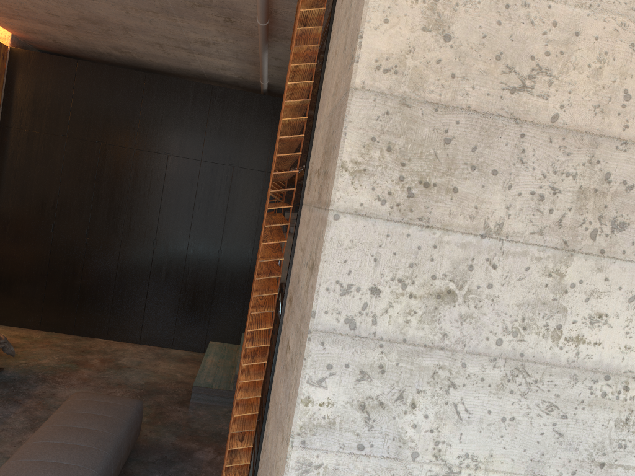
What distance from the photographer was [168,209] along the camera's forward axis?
6.17 meters

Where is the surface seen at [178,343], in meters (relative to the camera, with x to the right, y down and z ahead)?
(-1.59, 1.20, 6.29)

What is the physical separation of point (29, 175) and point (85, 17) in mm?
2085

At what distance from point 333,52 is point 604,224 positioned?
75 cm

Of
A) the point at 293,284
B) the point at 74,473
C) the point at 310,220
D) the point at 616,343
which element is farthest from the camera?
the point at 74,473

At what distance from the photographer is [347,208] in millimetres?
898

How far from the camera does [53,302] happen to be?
613 centimetres

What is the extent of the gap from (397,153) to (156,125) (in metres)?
5.64

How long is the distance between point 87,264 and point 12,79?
2.14 meters

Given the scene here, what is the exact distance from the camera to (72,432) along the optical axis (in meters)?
3.16

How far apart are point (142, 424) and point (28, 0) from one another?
3557 millimetres

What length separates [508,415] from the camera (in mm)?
952

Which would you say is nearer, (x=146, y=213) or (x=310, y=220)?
(x=310, y=220)

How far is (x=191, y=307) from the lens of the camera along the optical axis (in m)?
6.27

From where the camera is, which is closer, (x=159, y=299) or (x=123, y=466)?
(x=123, y=466)

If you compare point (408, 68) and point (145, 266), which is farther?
point (145, 266)

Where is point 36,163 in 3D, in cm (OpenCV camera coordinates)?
(-306, -82, 600)

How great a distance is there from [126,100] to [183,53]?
3.30 feet

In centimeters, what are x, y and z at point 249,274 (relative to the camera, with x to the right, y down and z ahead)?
(-78, 42, 631)

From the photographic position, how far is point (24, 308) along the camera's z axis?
6104 mm

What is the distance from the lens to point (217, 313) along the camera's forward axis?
6.31m

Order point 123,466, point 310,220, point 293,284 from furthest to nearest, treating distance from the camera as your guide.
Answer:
point 123,466
point 293,284
point 310,220

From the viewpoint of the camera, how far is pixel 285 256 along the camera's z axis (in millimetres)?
2046
